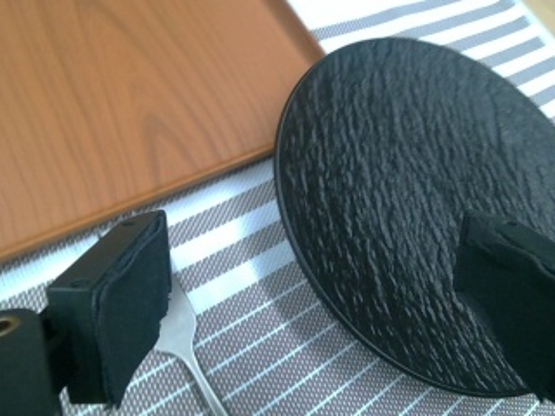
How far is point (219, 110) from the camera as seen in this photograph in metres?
0.221

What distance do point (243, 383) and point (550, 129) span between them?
254 millimetres

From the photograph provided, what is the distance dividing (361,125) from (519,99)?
0.123 metres

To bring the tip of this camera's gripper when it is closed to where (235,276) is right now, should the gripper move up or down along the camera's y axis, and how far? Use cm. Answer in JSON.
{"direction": "down", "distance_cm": 2.7}

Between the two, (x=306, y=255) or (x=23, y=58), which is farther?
(x=23, y=58)

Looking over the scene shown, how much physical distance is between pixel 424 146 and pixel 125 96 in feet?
0.582

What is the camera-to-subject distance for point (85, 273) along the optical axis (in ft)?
0.222

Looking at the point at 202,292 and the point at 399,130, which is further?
the point at 399,130

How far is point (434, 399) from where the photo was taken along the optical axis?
0.606 ft

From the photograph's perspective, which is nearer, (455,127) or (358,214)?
(358,214)

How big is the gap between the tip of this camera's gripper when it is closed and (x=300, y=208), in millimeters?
69

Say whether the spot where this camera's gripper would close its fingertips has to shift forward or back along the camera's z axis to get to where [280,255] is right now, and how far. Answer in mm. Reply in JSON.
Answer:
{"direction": "forward", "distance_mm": 83}

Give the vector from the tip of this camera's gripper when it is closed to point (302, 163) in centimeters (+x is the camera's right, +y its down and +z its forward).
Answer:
(0.4, -2.9, 7.9)

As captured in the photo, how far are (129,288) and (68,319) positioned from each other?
0.039 ft

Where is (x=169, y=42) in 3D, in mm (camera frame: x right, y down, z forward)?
(-67, -102, 232)

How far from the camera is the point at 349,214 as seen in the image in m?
0.196

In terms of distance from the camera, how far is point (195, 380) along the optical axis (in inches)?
6.43

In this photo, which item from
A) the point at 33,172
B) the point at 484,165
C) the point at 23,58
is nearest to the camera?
the point at 33,172

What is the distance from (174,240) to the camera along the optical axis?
0.610ft

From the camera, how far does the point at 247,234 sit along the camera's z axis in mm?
196

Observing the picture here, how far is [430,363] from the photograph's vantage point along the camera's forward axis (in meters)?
0.170

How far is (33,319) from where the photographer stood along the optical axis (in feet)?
0.204

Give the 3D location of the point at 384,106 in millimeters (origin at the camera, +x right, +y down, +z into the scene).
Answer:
(65, -62, 229)

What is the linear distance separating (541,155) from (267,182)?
18.5cm

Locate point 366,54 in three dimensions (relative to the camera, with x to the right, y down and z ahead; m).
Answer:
(0.055, -0.094, 0.230)

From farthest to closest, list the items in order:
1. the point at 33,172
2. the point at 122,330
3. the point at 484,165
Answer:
the point at 484,165 → the point at 33,172 → the point at 122,330

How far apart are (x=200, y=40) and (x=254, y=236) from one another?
0.437ft
